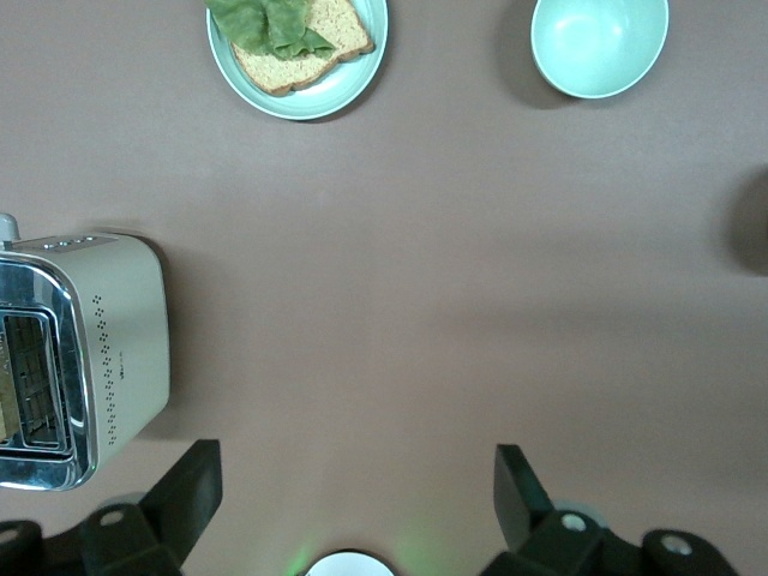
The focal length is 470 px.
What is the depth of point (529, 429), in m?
0.633
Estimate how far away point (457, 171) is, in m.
0.557
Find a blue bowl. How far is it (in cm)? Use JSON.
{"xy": [595, 47], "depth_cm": 51.1}
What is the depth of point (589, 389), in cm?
61.6
